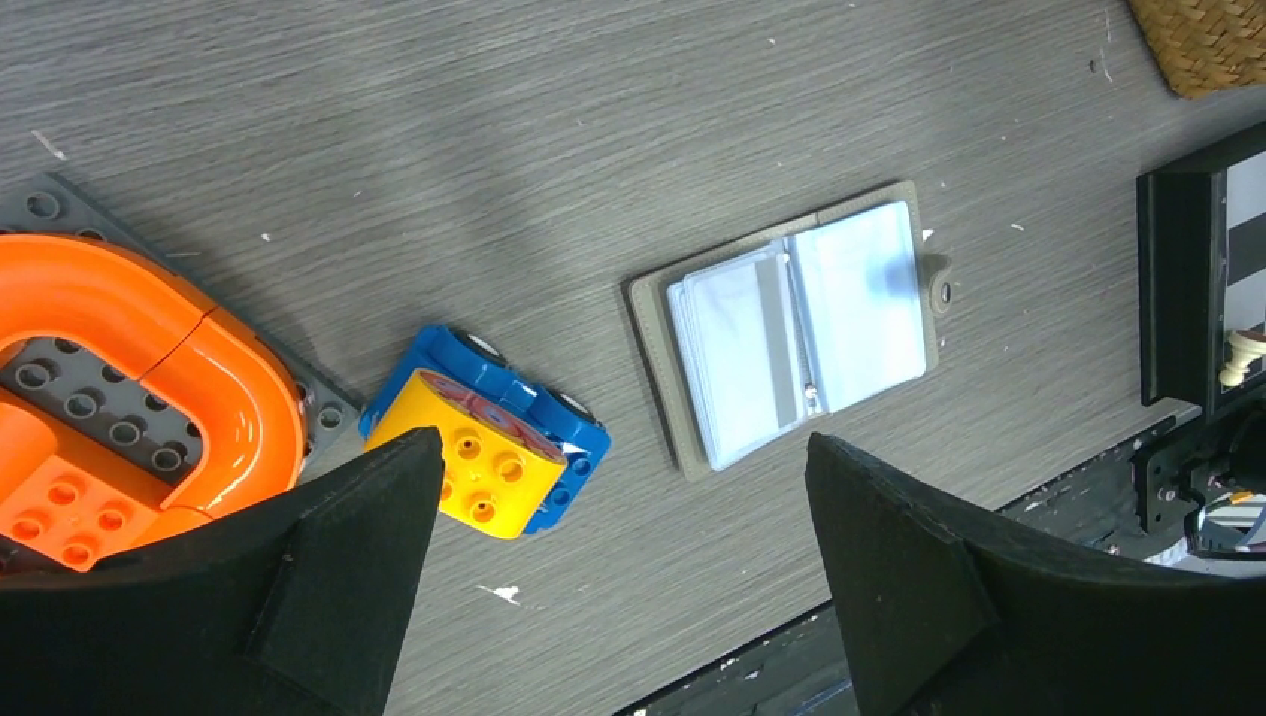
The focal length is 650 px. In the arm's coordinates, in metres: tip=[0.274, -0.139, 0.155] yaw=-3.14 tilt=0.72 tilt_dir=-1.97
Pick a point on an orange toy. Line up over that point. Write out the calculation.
Orange toy: at (90, 294)
Where the gripper would land: (518, 335)
Gap right in the picture ≈ -0.141 m
Gap up in the picture ≈ 0.026 m
Picture right, in the arm's axes = (cos(yaw), sin(yaw)) = (cos(-3.14), sin(-3.14)) = (-1.000, -0.002)
Picture up, in the arm's axes = (-sin(yaw), cos(yaw)) = (0.002, -1.000)
Move = gap right * picture right + gap up * picture up = -0.141 * (-1.000, -0.002) + 0.026 * (0.002, -1.000) = (0.141, -0.026) m
Goal = tip + move = (0.274, -0.139) + (0.141, -0.026) = (0.415, -0.165) m
Distance to move = sqrt(0.141^2 + (-0.026)^2) = 0.143 m
Lined up already (within 0.02 m)? 0.143 >= 0.02, so no
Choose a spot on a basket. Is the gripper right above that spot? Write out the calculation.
Basket: at (1202, 33)
Where the gripper would land: (518, 335)
Gap right in the picture ≈ 0.342 m
Gap up in the picture ≈ 0.142 m
Picture right, in the arm's axes = (cos(yaw), sin(yaw)) = (cos(-3.14), sin(-3.14)) = (-1.000, -0.002)
Picture up, in the arm's axes = (-sin(yaw), cos(yaw)) = (0.002, -1.000)
Move = gap right * picture right + gap up * picture up = 0.342 * (-1.000, -0.002) + 0.142 * (0.002, -1.000) = (-0.342, -0.143) m
Goal = tip + move = (0.274, -0.139) + (-0.342, -0.143) = (-0.068, -0.282) m
Distance to move = sqrt((-0.342)^2 + (-0.143)^2) = 0.371 m
Lined up (within 0.02 m)? 0.371 >= 0.02, so no
